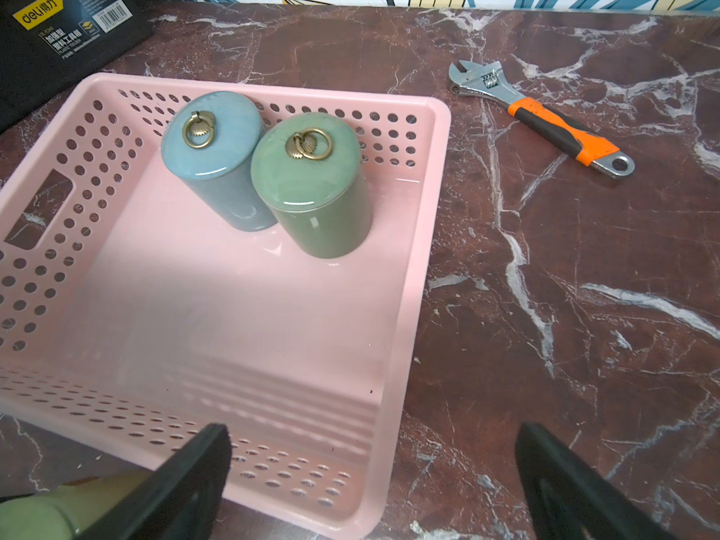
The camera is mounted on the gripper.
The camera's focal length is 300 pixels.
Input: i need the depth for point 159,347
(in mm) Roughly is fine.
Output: 275 millimetres
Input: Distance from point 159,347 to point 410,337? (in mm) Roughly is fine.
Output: 233 millimetres
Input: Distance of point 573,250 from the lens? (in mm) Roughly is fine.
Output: 251 millimetres
